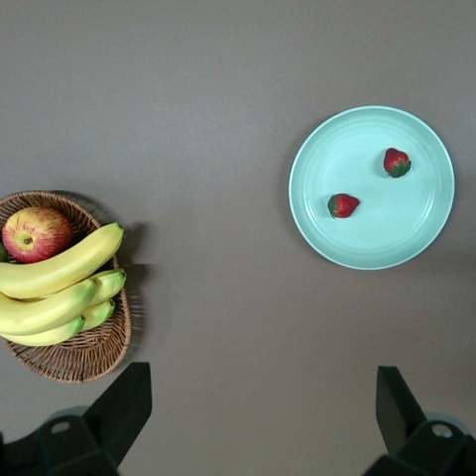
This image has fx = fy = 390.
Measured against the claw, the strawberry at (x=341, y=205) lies right.
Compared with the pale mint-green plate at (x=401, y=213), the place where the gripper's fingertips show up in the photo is lower.
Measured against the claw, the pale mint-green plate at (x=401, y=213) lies right.
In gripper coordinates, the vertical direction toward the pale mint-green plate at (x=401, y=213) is up.
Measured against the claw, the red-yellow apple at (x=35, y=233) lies left.
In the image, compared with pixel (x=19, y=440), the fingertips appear higher.
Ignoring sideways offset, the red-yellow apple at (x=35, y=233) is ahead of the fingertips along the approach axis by 30.8 cm.
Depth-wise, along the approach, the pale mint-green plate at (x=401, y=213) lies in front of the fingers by 33.0 cm.
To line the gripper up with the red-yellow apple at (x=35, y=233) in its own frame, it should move 30.1 cm to the left and 4.6 cm up.
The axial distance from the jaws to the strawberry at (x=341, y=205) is 31.0 cm.
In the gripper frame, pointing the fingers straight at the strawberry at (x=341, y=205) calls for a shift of 7.4 cm to the right and 8.0 cm up.
